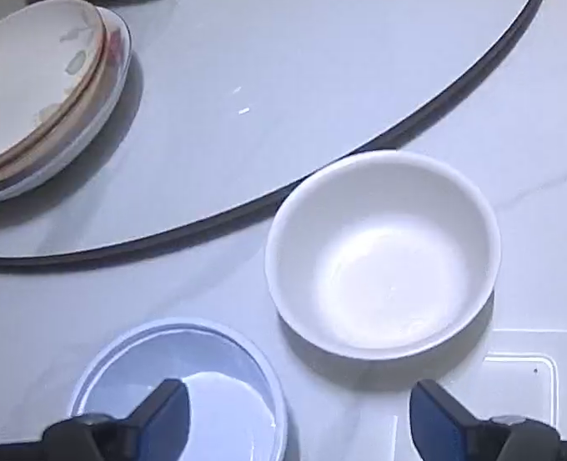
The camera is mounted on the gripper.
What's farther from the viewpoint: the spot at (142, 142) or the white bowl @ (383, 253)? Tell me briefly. The spot at (142, 142) is more distant.
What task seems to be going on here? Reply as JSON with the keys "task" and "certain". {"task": "handling or tidying dishes on a table", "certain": false}
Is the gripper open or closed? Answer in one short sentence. The gripper is open.
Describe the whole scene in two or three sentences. A white bowl and a pale bluish round container sit on a light, marble-look surface, with two dark gripper fingers at the bottom edge. Behind them is a raised, curved pale surface with a dark rim, holding a stack of plates or shallow dishes at the upper left, the top one with a leaf pattern. Part of a clear or pale rectangular object with rounded corners shows at the lower right.
